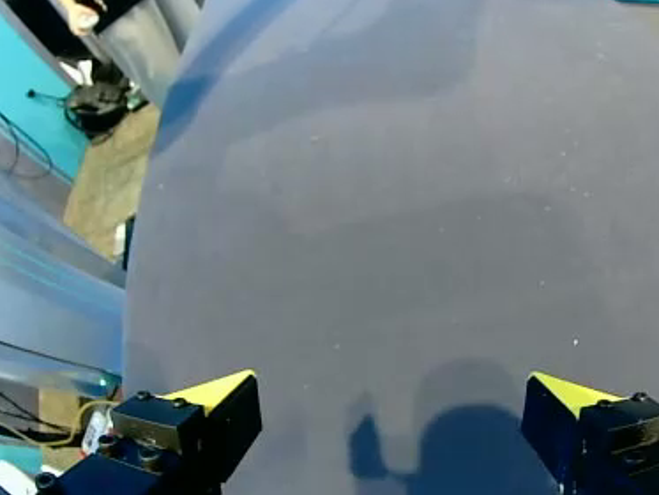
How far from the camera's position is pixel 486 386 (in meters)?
0.216

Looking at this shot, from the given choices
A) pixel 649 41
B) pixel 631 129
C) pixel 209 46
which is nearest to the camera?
pixel 631 129

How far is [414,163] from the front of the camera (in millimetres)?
297

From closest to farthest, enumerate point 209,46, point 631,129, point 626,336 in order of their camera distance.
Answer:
point 626,336 → point 631,129 → point 209,46

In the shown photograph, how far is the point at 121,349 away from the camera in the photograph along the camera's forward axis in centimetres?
65.0

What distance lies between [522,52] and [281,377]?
38.0cm

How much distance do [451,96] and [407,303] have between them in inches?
7.77

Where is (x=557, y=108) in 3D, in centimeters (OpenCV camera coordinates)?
(19.9, -12.6, 27.0)

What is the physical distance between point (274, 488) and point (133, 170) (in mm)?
1949

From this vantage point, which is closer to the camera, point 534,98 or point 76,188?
point 534,98

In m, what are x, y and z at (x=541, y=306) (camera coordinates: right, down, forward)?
(0.142, 0.041, 0.220)

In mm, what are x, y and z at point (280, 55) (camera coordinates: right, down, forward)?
(-71, -241, 426)

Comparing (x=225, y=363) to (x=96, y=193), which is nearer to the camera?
(x=225, y=363)

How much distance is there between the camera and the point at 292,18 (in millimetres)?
461

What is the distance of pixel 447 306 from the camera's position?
9.64 inches

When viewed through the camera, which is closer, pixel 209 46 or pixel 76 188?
pixel 209 46

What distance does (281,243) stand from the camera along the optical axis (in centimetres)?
31.2

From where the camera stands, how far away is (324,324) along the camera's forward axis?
0.894ft

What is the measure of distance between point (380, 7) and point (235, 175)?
285 millimetres

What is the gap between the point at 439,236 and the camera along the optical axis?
267 millimetres

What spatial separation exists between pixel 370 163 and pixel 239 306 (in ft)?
0.537

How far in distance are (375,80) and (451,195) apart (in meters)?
0.159

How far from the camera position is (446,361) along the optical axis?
0.232 meters
